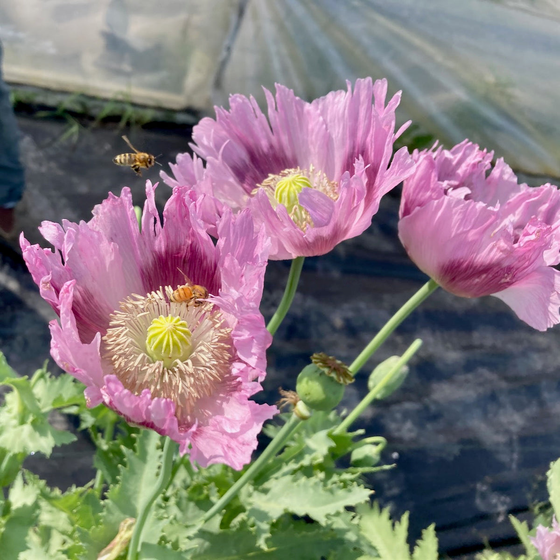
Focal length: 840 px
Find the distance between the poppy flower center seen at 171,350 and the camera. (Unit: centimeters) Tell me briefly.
28.5 cm.
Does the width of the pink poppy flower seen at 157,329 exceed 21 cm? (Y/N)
N
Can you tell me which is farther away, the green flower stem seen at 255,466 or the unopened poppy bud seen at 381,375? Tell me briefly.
Probably the unopened poppy bud.
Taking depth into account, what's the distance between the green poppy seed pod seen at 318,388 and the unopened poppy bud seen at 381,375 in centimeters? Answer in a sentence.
I'd say 8.4 cm.
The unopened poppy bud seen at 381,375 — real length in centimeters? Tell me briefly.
2.0 cm.
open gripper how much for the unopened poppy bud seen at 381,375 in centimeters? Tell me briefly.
Approximately 1.3 cm.
